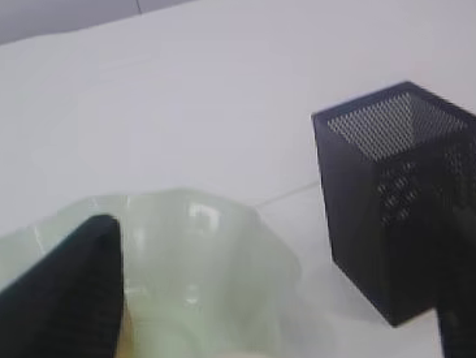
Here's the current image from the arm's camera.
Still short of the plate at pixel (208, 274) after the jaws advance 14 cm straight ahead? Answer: Yes
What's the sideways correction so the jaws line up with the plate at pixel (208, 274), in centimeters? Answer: 4.0 cm left
